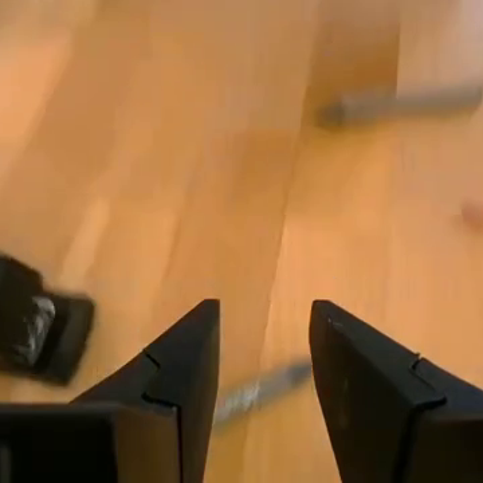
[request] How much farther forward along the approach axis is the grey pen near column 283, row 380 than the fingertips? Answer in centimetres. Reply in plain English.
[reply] 4.2 cm forward.
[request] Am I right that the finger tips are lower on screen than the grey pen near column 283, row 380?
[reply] No.
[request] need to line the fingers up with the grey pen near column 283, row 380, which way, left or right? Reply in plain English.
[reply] Right, judging by the image.
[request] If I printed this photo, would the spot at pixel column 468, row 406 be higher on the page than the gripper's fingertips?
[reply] No.
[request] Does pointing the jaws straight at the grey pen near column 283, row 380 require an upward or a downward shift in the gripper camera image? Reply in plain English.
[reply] The answer is down.
